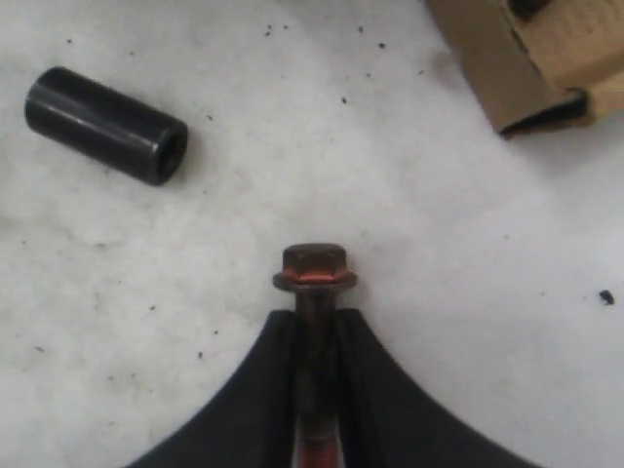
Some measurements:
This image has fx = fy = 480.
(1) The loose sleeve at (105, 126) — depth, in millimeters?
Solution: 112 mm
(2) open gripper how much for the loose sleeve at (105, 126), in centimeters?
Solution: 1.7 cm
